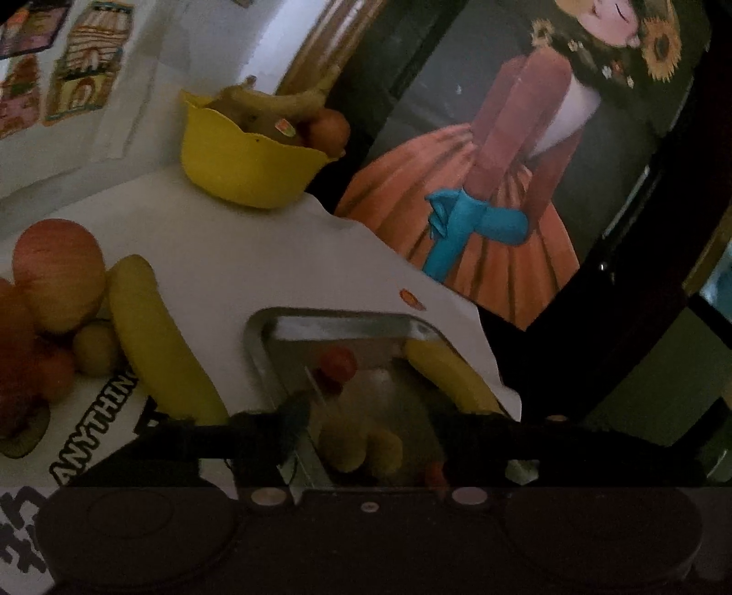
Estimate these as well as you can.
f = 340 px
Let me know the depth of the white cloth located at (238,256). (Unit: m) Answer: 0.301 metres.
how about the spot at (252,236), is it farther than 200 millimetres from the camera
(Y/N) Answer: Y.
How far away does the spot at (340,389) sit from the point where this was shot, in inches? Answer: 9.5 inches.
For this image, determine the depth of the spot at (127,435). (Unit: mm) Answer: 128 millimetres.
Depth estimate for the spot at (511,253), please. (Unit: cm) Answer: 78.0 centimetres.
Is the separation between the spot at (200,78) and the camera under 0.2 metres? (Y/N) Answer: N.
